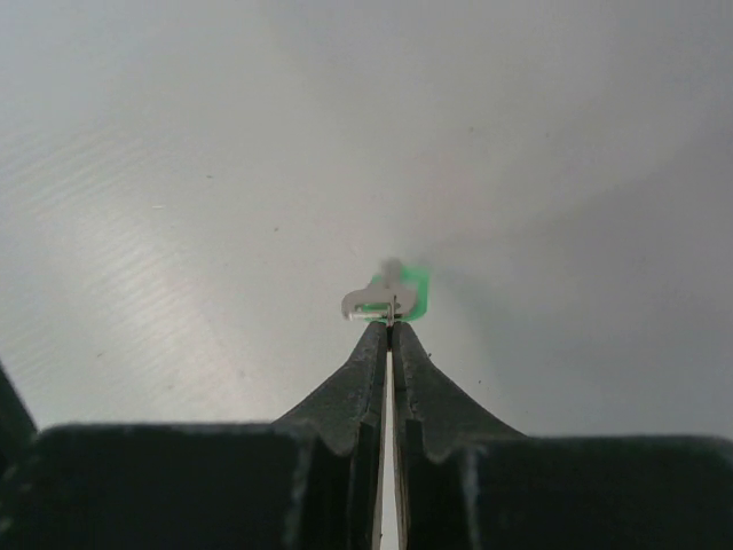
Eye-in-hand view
Query: Can you tell how far point 708,389 is from the camera? In centimeters, please.
Result: Estimated at 20.5 centimetres.
Query: Can you tell how far point 464,182 is from the camera? In centimeters, please.
Result: Estimated at 21.5 centimetres.
Query: Can you tell how far point 99,166 is from the camera? In centimeters, please.
Result: Estimated at 22.6 centimetres.
Query: Can you tell how far point 313,266 is from the camera? In centimeters, please.
Result: Estimated at 21.8 centimetres.
